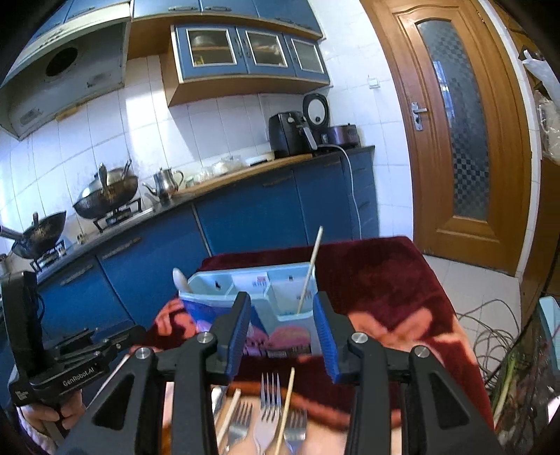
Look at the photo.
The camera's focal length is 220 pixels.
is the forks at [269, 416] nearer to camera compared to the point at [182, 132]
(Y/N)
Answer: Y.
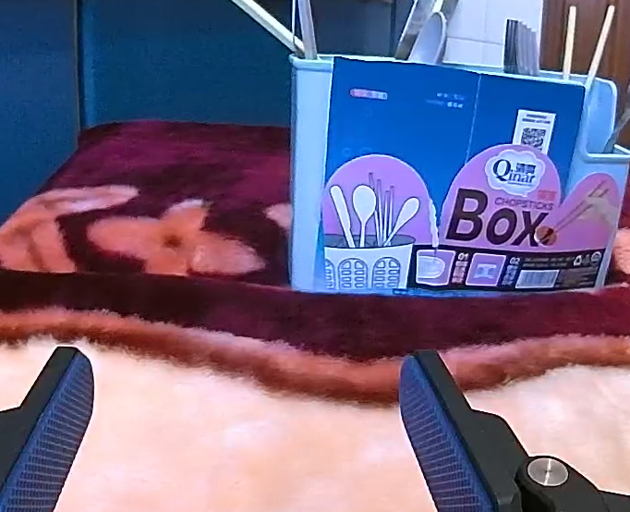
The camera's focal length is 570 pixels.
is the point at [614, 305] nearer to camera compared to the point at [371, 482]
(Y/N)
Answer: N.
